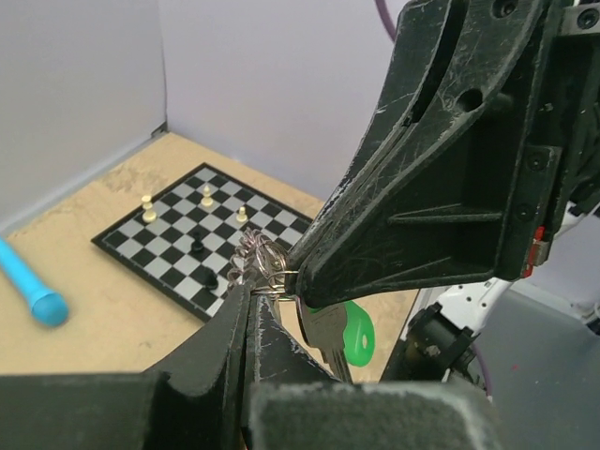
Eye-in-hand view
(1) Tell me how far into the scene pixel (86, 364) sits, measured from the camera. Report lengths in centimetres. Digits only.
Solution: 57.4
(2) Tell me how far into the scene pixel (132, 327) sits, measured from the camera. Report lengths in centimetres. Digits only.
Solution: 62.5
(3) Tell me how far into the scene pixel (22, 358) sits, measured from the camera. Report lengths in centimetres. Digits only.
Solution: 56.4
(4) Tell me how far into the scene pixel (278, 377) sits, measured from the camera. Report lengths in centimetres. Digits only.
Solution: 7.3
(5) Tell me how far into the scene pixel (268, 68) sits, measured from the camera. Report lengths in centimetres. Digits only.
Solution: 81.9
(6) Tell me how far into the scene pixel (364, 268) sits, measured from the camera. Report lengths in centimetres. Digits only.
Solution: 12.9
